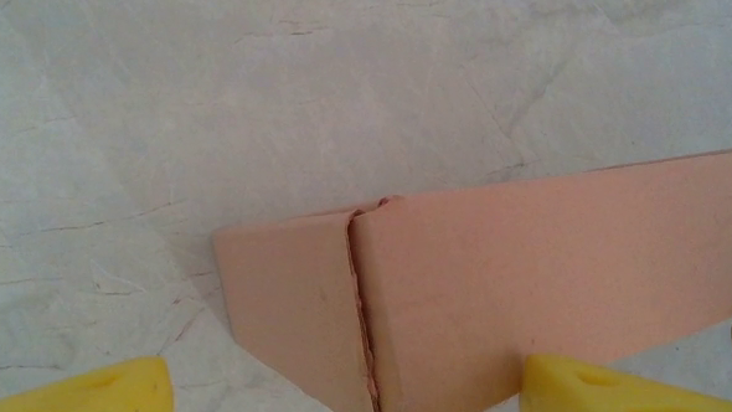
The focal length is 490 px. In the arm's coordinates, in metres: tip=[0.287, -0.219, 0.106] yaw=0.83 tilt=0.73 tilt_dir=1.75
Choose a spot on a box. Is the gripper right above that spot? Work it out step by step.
Box: at (402, 308)
Going straight down, the gripper lands at: (343, 382)
Error right in the image ≈ 0.004 m
Error up in the image ≈ 0.015 m
Image right, in the arm's axes = (cos(yaw), sin(yaw)) = (cos(0.83), sin(0.83)) = (0.675, 0.738)
Image up, in the arm's axes = (-sin(yaw), cos(yaw)) = (-0.738, 0.675)
Move = error right × image right + error up × image up = 0.004 × (0.675, 0.738) + 0.015 × (-0.738, 0.675) = (-0.008, 0.013) m
Goal = tip + move = (0.287, -0.219) + (-0.008, 0.013) = (0.279, -0.206) m
Length of the move = √((-0.008)² + 0.013²) = 0.015 m
Lined up (within 0.02 m)? 0.015 < 0.02, so yes
